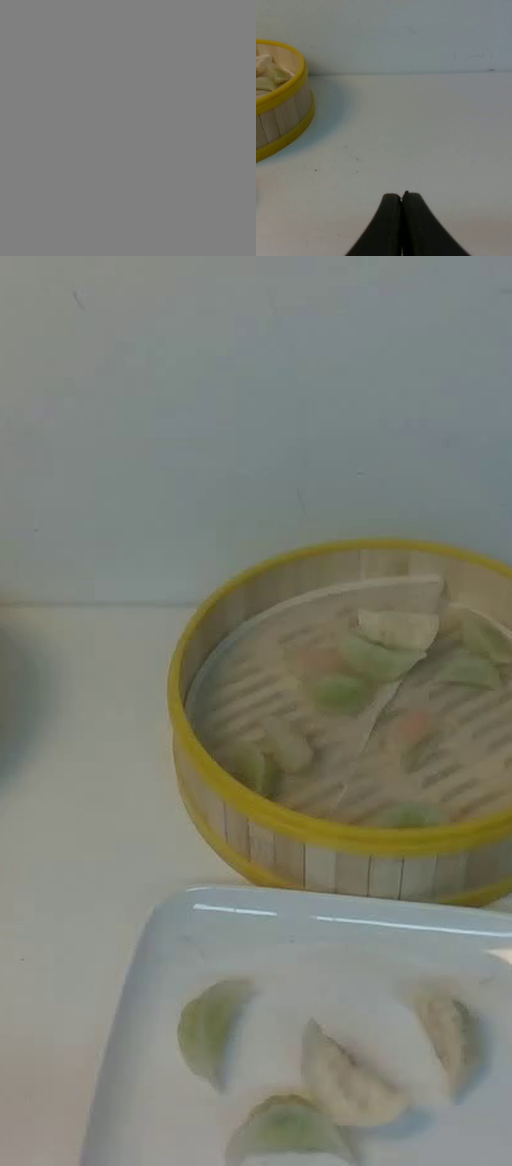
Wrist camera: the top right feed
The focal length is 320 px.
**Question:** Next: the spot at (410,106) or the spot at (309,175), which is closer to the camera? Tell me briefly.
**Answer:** Should be the spot at (309,175).

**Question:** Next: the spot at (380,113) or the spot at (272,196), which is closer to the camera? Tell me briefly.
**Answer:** Should be the spot at (272,196).

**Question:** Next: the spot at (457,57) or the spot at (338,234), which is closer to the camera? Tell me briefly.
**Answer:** Should be the spot at (338,234).

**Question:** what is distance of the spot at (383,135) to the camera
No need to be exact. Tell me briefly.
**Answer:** Somewhere near 42 cm.

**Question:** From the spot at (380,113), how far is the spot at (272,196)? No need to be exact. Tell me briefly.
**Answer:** approx 19 cm

